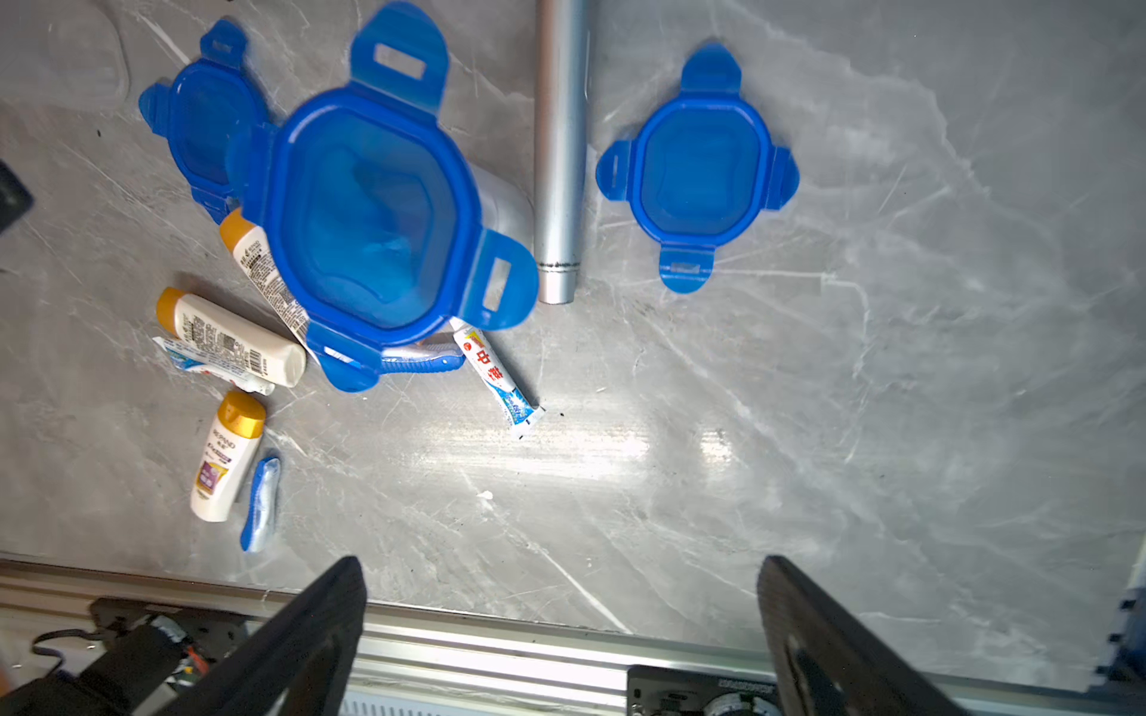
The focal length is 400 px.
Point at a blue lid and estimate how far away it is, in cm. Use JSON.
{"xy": [702, 170], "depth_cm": 24.5}
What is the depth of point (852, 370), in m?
0.274
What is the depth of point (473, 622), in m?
0.386
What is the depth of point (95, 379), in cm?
38.3
